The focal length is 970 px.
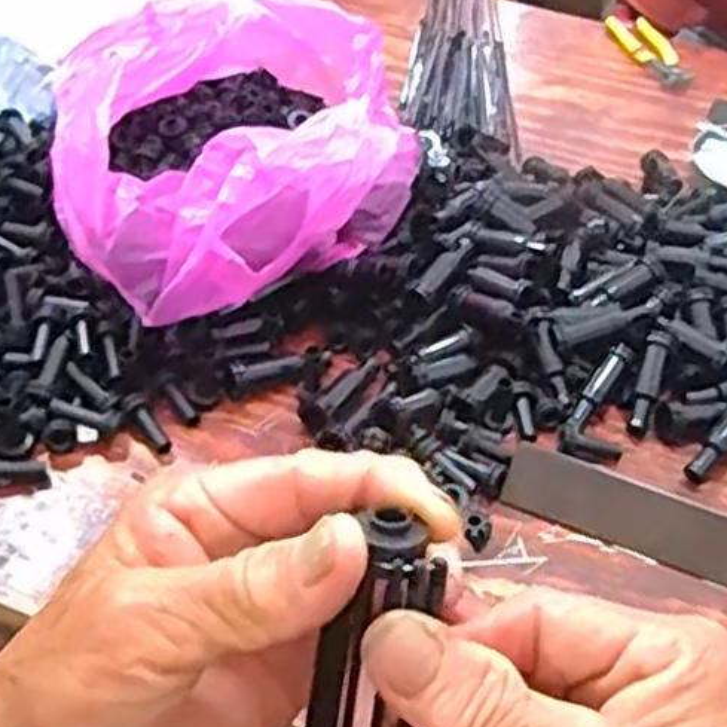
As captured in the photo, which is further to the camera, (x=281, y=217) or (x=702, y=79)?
(x=702, y=79)

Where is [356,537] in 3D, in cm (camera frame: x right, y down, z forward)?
(-0.1, 4.0, 22.8)

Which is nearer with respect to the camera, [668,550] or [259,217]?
[668,550]

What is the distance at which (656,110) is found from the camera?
915 millimetres

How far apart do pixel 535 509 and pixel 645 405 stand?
108 millimetres

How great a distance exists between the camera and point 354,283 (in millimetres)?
635

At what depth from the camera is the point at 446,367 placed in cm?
60.8

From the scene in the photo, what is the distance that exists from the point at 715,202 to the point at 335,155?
0.326m

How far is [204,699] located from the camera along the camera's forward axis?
25.9 cm

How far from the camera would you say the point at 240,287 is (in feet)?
1.903

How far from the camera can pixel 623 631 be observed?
0.788 ft

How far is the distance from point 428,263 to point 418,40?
44.1 centimetres

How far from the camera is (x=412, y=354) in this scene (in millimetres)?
614

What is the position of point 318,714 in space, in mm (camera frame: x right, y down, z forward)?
(-11, 90, 260)

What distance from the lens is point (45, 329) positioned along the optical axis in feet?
1.948

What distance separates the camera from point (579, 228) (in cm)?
68.0

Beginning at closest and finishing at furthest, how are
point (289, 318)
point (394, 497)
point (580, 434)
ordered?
1. point (394, 497)
2. point (580, 434)
3. point (289, 318)

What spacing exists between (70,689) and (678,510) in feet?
1.213

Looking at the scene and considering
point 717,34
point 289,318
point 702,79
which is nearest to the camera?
point 289,318

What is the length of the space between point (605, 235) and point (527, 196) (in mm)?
66

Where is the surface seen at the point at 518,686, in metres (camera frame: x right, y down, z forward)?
(0.036, 0.075, 0.229)

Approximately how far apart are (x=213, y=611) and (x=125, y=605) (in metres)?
0.020

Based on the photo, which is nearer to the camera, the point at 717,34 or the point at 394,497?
the point at 394,497
